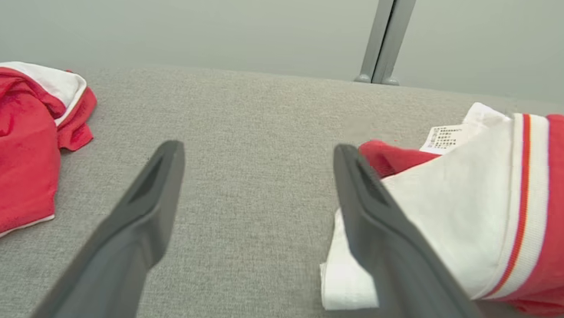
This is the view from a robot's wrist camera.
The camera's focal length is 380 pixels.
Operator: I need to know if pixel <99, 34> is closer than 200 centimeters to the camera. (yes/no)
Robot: yes
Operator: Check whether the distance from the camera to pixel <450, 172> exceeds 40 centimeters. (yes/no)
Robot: no
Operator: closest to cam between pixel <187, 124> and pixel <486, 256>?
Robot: pixel <486, 256>
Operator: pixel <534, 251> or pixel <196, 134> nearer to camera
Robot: pixel <534, 251>
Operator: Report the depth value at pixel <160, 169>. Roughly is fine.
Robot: 9 centimeters
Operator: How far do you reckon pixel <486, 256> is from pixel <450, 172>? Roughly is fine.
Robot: 5 centimeters
